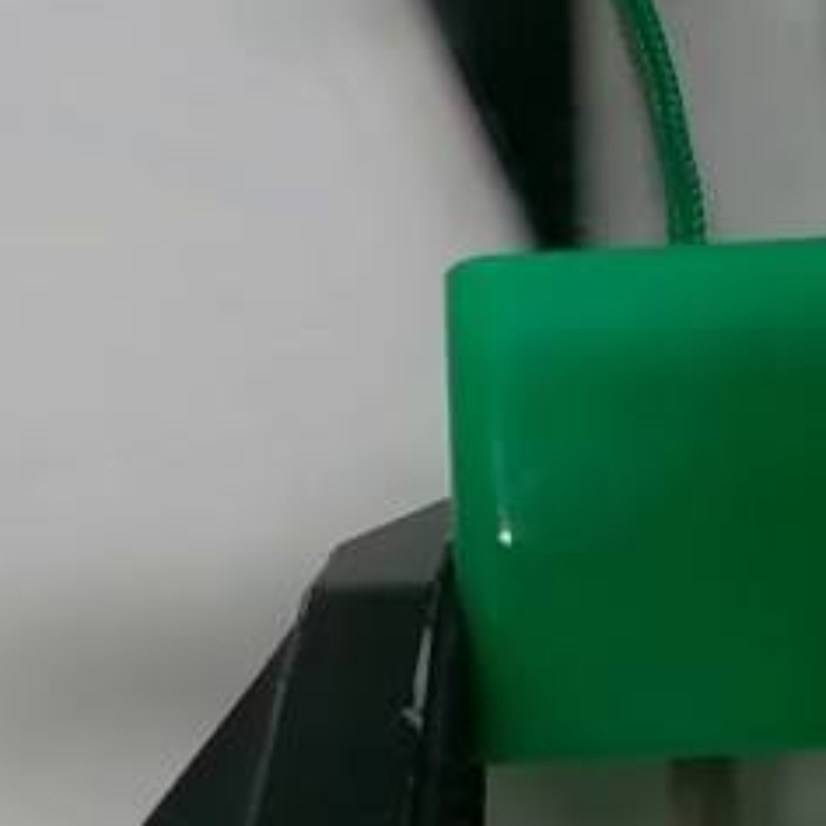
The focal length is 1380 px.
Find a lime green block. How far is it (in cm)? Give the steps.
Pixel: (705, 484)
Edge pixels: (692, 246), (719, 752)
Size in pixels = √((719 - 692)² + (752 - 246)²) = 507 px
Real size ≈ 2.9 cm
Depth = focal length × real size / size in pixels = 1380 × 2.9 / 507 = 7.9 cm
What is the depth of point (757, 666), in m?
0.08
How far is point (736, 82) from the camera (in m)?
0.11
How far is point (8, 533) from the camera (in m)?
0.10
